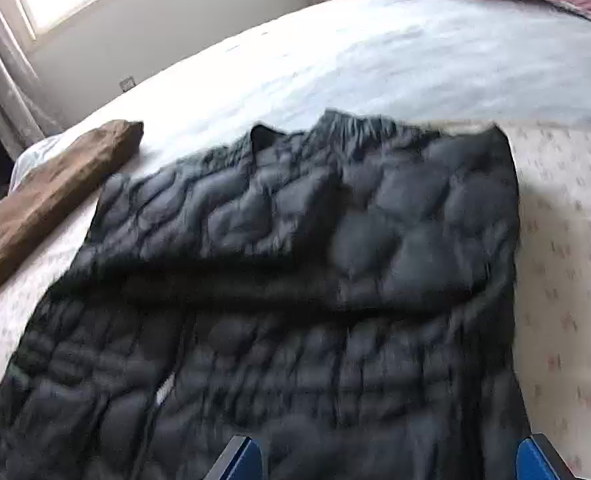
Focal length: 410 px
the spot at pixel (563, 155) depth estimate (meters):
0.446
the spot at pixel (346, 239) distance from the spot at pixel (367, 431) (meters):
0.185
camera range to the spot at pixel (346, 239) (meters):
0.384
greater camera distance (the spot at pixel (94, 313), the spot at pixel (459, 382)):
spot at pixel (94, 313)
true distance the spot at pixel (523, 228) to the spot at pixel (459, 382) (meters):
0.209
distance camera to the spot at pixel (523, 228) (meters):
0.377
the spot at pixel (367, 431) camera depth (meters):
0.251
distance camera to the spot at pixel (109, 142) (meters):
0.835
